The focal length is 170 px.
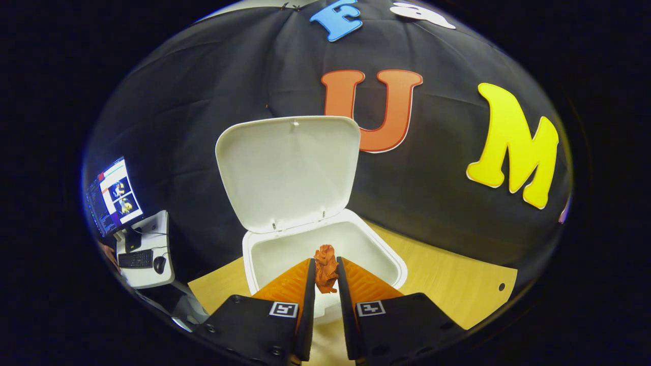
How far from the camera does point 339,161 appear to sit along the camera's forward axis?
232 mm

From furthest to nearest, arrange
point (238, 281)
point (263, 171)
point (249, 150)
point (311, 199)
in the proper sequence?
1. point (238, 281)
2. point (311, 199)
3. point (263, 171)
4. point (249, 150)

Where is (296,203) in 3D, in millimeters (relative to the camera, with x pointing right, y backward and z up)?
(-45, -240, -25)

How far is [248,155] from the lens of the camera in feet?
0.554

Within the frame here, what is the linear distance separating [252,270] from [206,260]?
95.5cm

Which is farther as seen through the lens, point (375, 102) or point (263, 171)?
point (375, 102)

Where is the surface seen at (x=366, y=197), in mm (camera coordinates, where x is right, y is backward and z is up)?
(139, -564, -37)

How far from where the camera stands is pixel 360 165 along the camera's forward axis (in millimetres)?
523

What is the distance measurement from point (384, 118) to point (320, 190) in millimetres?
328

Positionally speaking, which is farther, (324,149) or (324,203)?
(324,203)

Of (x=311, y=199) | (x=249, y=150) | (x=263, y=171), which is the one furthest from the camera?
(x=311, y=199)

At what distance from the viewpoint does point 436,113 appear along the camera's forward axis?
11.75 inches

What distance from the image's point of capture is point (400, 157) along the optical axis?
41.7 centimetres

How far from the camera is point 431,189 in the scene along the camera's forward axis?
0.390 metres

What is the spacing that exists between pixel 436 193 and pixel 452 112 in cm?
25.5

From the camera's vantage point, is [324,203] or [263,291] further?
[324,203]

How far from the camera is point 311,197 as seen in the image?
246 mm

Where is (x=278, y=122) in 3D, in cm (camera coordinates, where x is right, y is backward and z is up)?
(-5.4, -16.3, 8.3)

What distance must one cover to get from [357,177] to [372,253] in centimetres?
34.8

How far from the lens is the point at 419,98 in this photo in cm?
31.2

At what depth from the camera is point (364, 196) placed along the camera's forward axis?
56.7 centimetres

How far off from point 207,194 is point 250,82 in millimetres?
640

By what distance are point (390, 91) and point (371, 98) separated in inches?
2.63
